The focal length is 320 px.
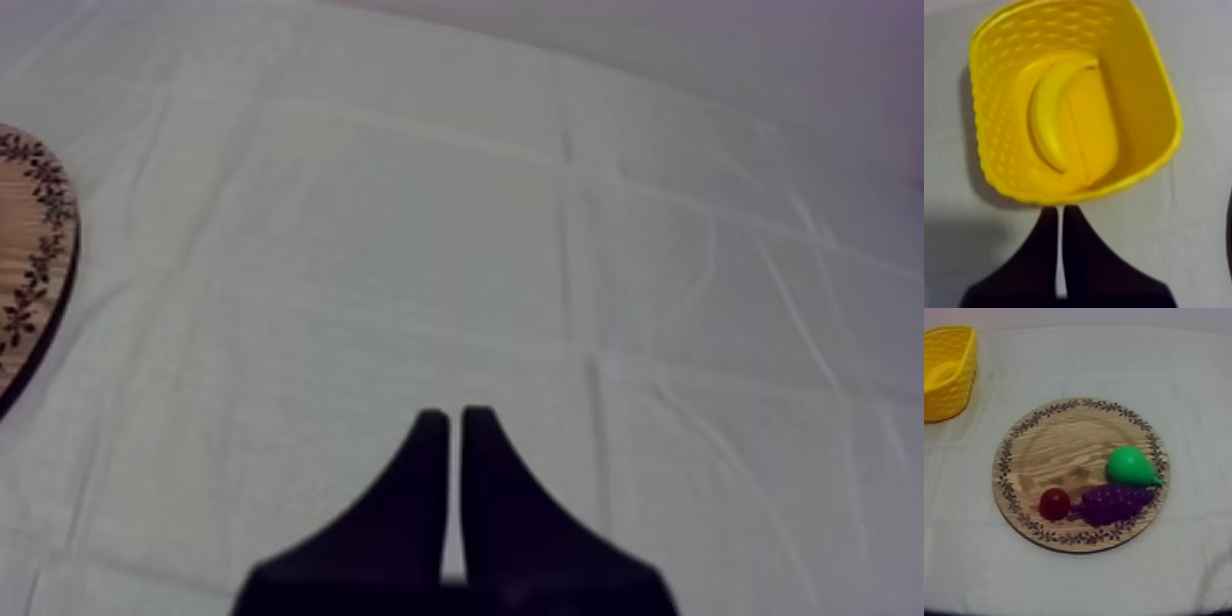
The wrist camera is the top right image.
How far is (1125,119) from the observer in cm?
38.9

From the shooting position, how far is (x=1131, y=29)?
0.328 meters

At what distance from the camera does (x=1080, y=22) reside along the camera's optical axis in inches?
14.09

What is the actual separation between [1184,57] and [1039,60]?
21.2 cm

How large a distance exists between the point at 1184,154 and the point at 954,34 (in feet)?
1.225

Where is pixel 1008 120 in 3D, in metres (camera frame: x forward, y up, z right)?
(0.368, 0.039, -0.083)

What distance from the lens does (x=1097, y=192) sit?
0.886 feet

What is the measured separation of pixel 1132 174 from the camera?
11.01 inches

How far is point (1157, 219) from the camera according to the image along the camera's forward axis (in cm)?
37.3

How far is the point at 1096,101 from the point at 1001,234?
20.5 centimetres

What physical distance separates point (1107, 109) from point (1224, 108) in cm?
17.3

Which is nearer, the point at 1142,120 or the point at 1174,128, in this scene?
the point at 1174,128

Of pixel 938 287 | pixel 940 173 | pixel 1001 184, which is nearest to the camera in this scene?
pixel 1001 184

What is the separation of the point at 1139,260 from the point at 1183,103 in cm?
21.5

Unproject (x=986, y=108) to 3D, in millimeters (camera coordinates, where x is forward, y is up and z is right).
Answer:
(306, 46, -91)

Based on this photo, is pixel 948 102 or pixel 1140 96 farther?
pixel 948 102

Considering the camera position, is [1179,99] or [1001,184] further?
[1179,99]

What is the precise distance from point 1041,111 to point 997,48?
9.6 cm

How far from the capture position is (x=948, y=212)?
1.206 ft

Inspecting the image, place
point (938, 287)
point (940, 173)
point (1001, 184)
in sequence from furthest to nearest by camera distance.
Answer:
point (940, 173) > point (938, 287) > point (1001, 184)

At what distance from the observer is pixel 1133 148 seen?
376 mm

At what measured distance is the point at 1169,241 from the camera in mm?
365

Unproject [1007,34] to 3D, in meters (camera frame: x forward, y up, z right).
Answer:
(0.334, 0.135, -0.078)
